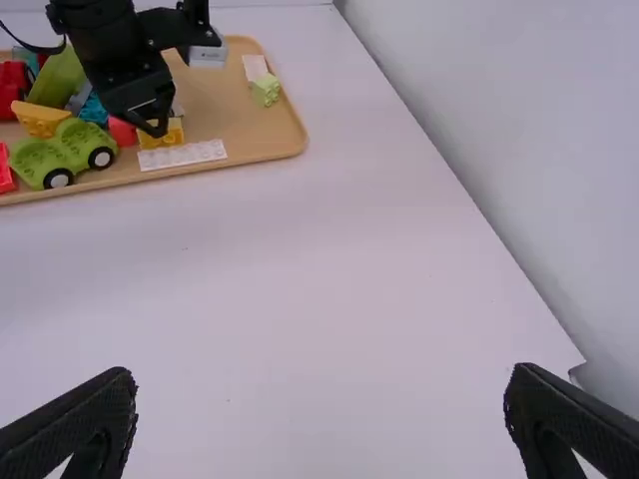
Prompt: Holding the gripper still, which way must the green wheeled car be shifted, right or left as the camera sees it, to end up at the gripper? Format: JSON
Response: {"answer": "right"}

Prompt: Suppose the image is cut down the middle and the two halves trade places. Would the green wheeled car then sit in the left-hand half? Format: JSON
Response: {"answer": "no"}

